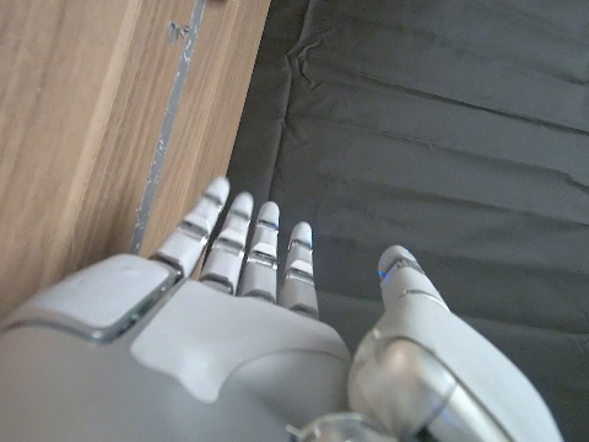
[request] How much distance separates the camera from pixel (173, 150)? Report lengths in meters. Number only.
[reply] 0.257
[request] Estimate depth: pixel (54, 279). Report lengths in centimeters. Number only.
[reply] 14.4
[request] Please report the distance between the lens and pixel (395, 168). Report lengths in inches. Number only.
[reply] 21.2
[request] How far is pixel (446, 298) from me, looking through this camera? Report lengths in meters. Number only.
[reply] 0.530
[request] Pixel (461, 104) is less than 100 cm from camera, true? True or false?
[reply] true
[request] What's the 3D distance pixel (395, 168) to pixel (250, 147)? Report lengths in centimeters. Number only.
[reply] 28.0
